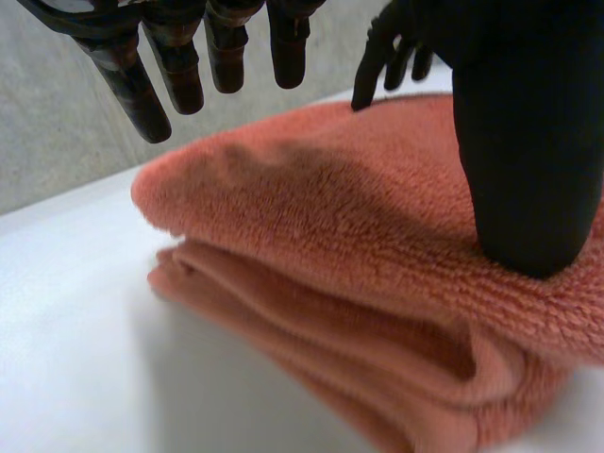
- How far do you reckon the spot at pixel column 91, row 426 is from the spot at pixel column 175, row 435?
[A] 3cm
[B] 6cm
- [B]
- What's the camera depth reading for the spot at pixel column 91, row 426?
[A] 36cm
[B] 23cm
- [B]
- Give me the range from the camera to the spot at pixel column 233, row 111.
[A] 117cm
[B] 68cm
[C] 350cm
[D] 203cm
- [B]
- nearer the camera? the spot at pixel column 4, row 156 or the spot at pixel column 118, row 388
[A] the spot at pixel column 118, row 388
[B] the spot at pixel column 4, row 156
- [A]
